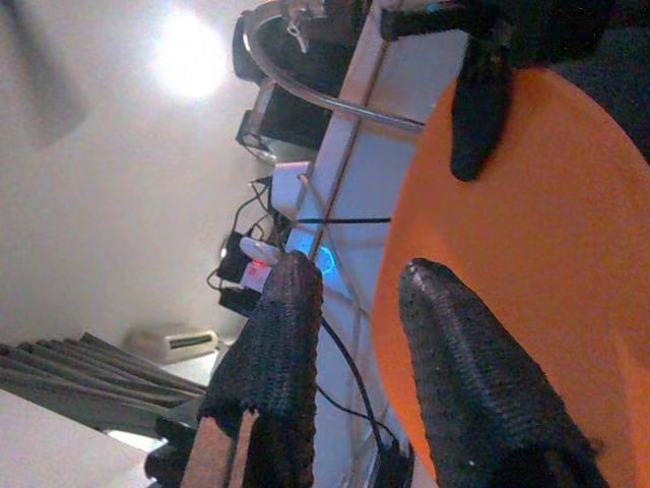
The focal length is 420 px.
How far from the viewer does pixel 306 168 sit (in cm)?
53.8

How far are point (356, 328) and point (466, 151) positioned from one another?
36.7cm

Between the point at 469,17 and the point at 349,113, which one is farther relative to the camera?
the point at 349,113

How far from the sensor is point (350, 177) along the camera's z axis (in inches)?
23.41

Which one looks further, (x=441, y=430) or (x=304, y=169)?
(x=304, y=169)

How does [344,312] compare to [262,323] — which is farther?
[344,312]

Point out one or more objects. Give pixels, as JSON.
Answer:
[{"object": "plate", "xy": [548, 255]}]

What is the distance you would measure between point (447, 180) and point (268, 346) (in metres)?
0.23

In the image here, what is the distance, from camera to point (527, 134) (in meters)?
0.20

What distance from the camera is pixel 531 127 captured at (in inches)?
7.55

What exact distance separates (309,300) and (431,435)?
34 mm

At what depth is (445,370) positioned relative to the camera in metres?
0.07

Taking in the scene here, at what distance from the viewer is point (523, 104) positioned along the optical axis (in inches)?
7.74

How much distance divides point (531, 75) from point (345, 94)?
404 millimetres

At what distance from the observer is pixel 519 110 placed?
0.20 m

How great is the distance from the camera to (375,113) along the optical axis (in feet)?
1.78

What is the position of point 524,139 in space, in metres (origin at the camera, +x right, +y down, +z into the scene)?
(0.095, -0.054, 0.198)

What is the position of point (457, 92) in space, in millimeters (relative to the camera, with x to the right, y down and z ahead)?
(75, -92, 237)
